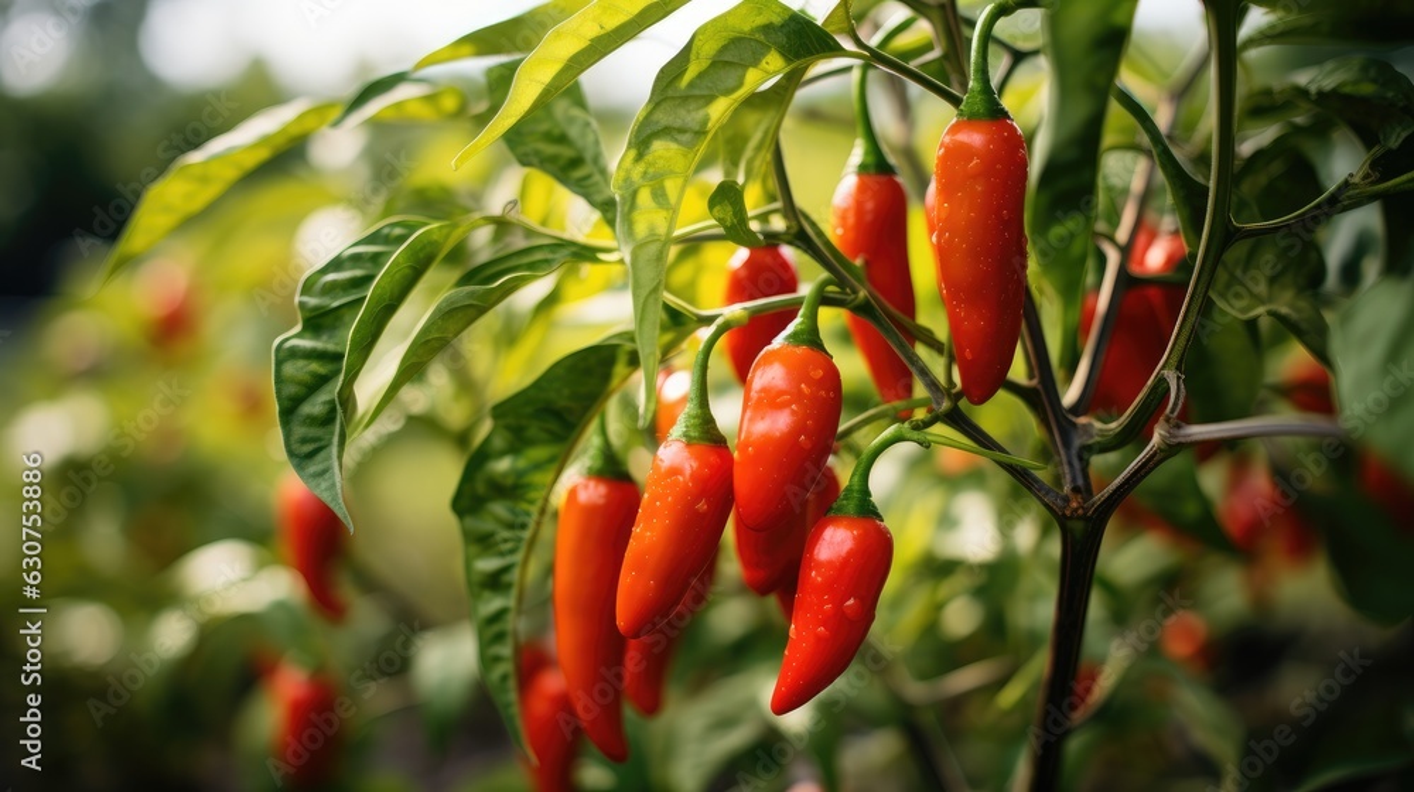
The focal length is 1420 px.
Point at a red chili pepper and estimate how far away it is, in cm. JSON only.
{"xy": [980, 229], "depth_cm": 27.4}
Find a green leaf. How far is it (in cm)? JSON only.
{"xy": [523, 495], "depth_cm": 33.9}
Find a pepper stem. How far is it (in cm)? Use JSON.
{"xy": [697, 392], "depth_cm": 29.4}
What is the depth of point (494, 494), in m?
0.338
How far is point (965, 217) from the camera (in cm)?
27.3
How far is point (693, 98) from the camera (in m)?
0.269
